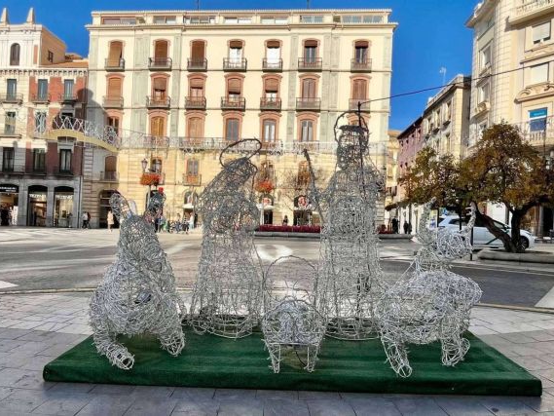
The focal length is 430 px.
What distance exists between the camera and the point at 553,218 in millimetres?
24882

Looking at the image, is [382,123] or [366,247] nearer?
[366,247]

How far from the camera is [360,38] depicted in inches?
1314

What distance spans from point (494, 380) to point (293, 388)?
5.32ft

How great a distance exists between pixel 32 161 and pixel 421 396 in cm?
3849

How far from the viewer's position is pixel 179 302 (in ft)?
14.5

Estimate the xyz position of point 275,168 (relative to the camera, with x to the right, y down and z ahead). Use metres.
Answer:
(-0.15, -3.10, 33.22)

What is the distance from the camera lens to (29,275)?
369 inches

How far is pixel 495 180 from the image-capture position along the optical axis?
13.1 meters

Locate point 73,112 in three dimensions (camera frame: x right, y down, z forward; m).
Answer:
(-16.69, -7.83, 35.01)

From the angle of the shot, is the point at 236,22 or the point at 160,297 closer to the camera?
the point at 160,297

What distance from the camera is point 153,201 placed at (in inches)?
155

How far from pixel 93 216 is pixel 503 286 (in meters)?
32.5

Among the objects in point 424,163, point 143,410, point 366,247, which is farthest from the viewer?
point 424,163

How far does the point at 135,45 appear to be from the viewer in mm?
35241

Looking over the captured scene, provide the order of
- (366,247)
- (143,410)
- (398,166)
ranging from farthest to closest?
(398,166)
(366,247)
(143,410)

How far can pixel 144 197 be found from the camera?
3403cm

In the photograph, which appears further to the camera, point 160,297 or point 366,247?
point 366,247

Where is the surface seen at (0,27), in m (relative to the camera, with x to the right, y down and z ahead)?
(-22.88, -14.90, 35.30)

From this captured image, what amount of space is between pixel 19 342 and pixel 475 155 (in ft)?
44.0

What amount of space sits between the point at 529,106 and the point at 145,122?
2739cm

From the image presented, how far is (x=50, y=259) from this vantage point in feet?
40.3

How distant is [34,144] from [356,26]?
90.7 feet
